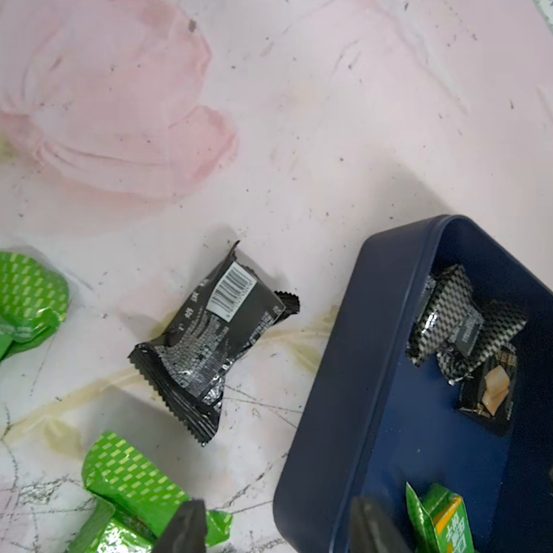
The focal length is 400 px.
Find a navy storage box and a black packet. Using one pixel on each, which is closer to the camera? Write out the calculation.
Navy storage box: pixel (407, 441), depth ≈ 26.3 cm
Black packet: pixel (233, 307), depth ≈ 18.6 cm
Comparison: 18.6 < 26.3
Closer: black packet
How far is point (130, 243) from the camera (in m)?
0.191
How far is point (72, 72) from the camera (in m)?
0.182
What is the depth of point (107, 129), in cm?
18.8
